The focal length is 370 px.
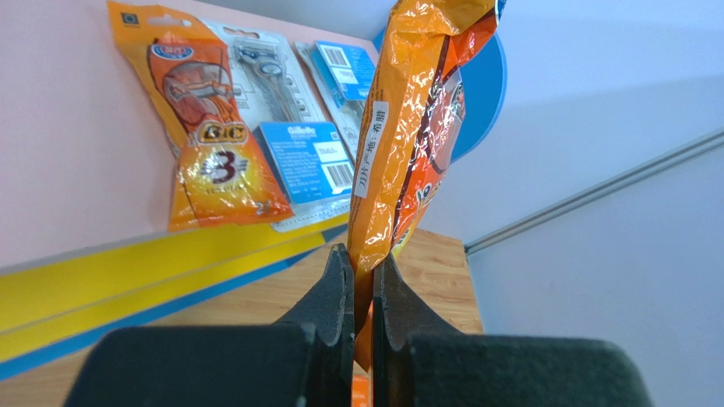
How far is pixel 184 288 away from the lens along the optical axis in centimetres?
46.0

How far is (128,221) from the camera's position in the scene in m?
0.209

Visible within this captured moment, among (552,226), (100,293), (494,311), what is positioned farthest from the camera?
(494,311)

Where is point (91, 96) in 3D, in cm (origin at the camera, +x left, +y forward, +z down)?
(17.0, 22.4, -6.8)

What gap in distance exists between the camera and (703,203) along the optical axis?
0.792 m

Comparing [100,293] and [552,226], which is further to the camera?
[552,226]

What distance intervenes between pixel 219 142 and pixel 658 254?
98.3 centimetres

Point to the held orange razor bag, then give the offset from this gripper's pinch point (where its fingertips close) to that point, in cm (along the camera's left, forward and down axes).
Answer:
(416, 127), offset (-1.6, -3.8, -4.3)

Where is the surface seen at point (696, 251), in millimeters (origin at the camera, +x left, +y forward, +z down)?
(-711, 783, 95)

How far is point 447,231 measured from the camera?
44.12 inches

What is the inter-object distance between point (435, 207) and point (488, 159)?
0.722 ft

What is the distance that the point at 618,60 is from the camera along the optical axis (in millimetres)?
601

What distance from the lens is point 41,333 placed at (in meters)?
0.354

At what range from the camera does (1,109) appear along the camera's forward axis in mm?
193

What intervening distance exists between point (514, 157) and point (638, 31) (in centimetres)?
31.8

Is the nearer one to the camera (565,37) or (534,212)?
(565,37)

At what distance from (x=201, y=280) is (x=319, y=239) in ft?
0.693

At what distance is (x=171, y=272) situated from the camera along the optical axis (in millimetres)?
335
